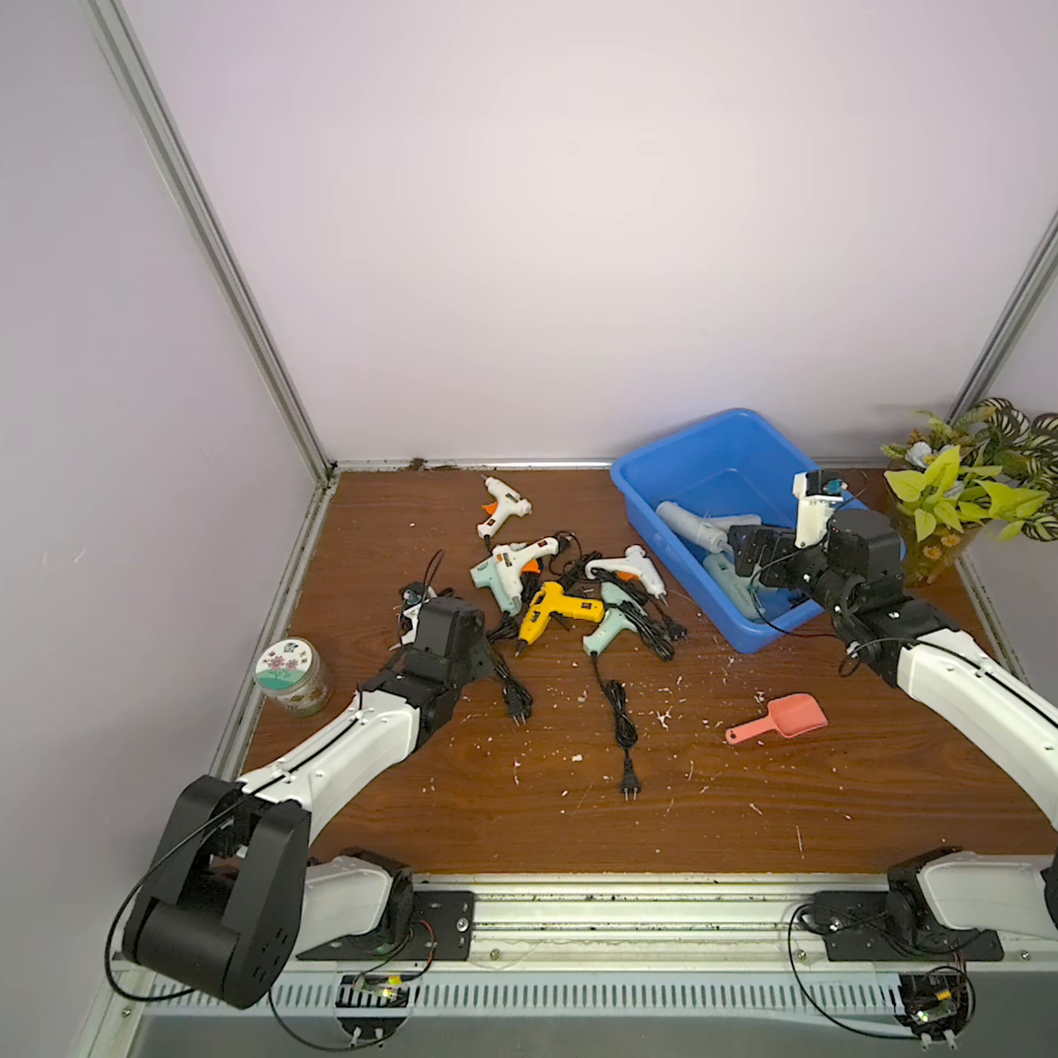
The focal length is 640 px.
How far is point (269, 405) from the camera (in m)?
1.121
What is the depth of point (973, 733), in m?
0.527
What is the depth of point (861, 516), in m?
0.654
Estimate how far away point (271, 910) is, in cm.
42.1
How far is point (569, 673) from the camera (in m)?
0.968
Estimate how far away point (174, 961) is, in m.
0.418
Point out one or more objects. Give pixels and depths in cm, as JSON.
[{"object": "small mint glue gun", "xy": [616, 620], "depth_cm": 99.3}, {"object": "black power cord with plug", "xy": [627, 732], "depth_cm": 89.7}, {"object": "pink plastic scoop", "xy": [800, 712], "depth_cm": 91.2}, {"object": "potted green plant", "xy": [942, 479], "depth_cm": 87.2}, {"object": "small white glue gun", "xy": [508, 502], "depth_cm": 117.4}]
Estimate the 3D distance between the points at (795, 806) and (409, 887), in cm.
49.0
